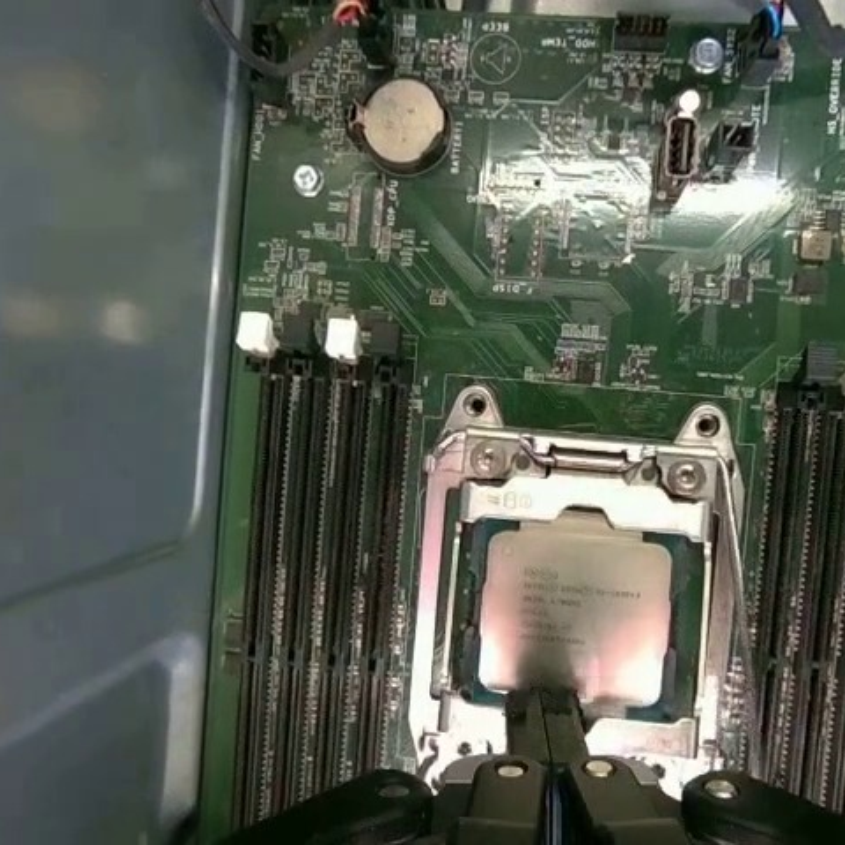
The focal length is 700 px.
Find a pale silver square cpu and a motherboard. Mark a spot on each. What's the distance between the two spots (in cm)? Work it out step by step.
Pale silver square cpu: pixel (578, 590), depth ≈ 16.2 cm
Motherboard: pixel (648, 395), depth ≈ 16.8 cm
Difference in the image plane ≈ 4.9 cm
Depth difference = 16.8 − 16.2 = 0.6 cm
Distance = √(difference in the image plane² + depth difference²) = √(4.9² + 0.6²) = 4.9 cm
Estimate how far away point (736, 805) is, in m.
0.10
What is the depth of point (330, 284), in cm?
17.3
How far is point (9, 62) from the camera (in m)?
0.10
